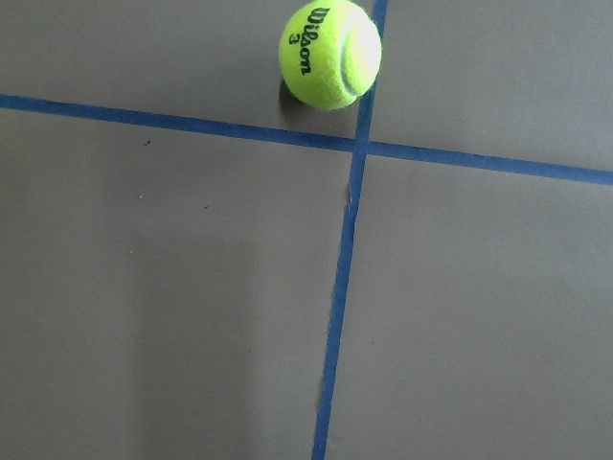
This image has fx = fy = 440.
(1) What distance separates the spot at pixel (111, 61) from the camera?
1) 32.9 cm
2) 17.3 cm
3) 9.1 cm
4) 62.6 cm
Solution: 1
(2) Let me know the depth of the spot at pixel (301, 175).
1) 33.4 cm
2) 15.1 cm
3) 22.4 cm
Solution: 1
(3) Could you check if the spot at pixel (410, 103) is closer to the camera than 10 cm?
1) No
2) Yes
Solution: 1
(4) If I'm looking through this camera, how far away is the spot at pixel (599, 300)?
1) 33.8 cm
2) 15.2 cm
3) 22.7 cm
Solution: 1
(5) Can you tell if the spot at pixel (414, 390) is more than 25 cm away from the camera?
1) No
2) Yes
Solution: 2
